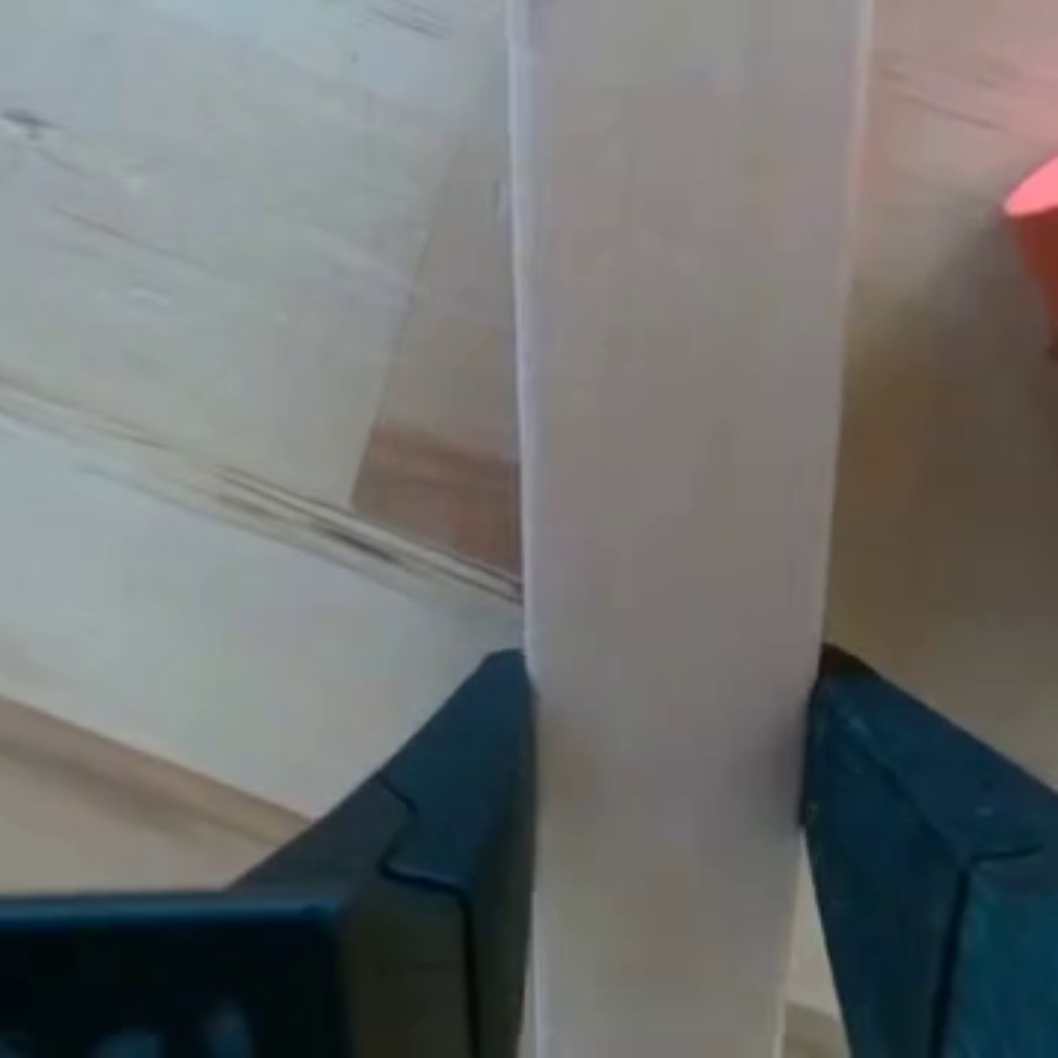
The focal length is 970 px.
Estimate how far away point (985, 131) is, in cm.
8.5
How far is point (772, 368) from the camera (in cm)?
8.5
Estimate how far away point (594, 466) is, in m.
0.09
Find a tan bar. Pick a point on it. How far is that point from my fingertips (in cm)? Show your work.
Where the fingertips would meet: pixel (663, 694), depth ≈ 10.9 cm
Tan bar: pixel (683, 437), depth ≈ 8.6 cm
Forward = object depth - fingertip depth = 8.6 - 10.9 = -2.3 cm
Right of the fingertips ≈ 0.0 cm
Down from the fingertips ≈ -2.7 cm
Total distance = √(forward² + right² + down²) = √((-2.3)² + 0.0² + (-2.7)²) = 3.5 cm
